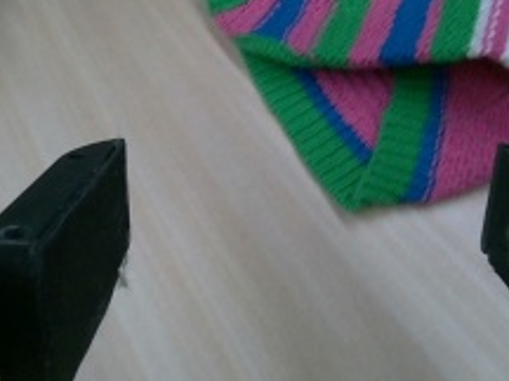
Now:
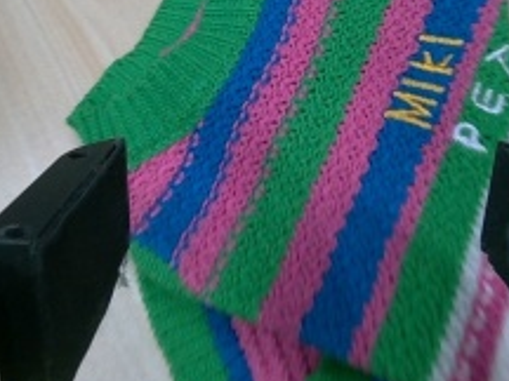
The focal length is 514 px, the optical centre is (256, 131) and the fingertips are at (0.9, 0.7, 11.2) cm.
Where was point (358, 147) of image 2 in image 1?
out of view
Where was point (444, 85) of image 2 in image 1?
out of view
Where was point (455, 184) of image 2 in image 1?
out of view
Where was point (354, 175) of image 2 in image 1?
out of view
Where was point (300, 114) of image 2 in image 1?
out of view
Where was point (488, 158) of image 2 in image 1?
out of view
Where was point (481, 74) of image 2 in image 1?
out of view
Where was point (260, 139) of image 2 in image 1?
out of view
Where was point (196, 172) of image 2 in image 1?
[289, 0]
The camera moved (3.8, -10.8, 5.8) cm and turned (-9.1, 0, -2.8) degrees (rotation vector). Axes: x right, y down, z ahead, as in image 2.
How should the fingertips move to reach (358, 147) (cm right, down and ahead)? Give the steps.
Same point in image 1: out of view, so can't triangulate
Estimated depth ≈ 15.5 cm
Right of the camera = (x - centre x) × depth / focal length = (358 - 256) × 15.5 / 514 = 3.1 cm
Down from the camera = (y - centre y) × depth / focal length = (147 - 131) × 15.5 / 514 = 0.5 cm
Offset = (right, down, depth) - fingertips = (3.1, 0.5, 15.5) - (0.9, 0.7, 11.2) = (2.2, -0.2, 4.3) cm
Would closing now pinch that exact spot? no
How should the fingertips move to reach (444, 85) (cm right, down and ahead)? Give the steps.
Same point in image 1: out of view, so can't triangulate
Estimated depth ≈ 15.3 cm
Right of the camera = (x - centre x) × depth / focal length = (444 - 256) × 15.3 / 514 = 5.6 cm
Down from the camera = (y - centre y) × depth / focal length = (85 - 131) × 15.3 / 514 = -1.4 cm
Offset = (right, down, depth) - fingertips = (5.6, -1.4, 15.3) - (0.9, 0.7, 11.2) = (4.7, -2.1, 4.1) cm
Would closing now pinch that exact spot? no
